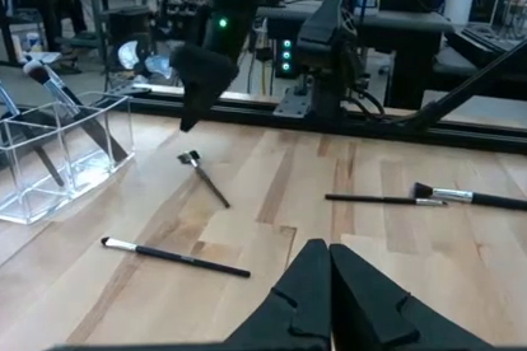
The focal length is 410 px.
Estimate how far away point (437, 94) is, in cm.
93.7
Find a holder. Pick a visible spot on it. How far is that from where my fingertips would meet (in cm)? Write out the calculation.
Where the fingertips would meet: at (333, 260), depth ≈ 11.0 cm
Holder: at (41, 157), depth ≈ 41.2 cm
Forward = object depth - fingertip depth = 41.2 - 11.0 = 30.2 cm
Right of the fingertips ≈ -26.5 cm
Down from the fingertips ≈ -5.0 cm
Distance = √(forward² + right² + down²) = √(30.2² + (-26.5)² + (-5.0)²) = 40.5 cm
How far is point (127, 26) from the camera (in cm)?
349.7
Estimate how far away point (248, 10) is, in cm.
45.6
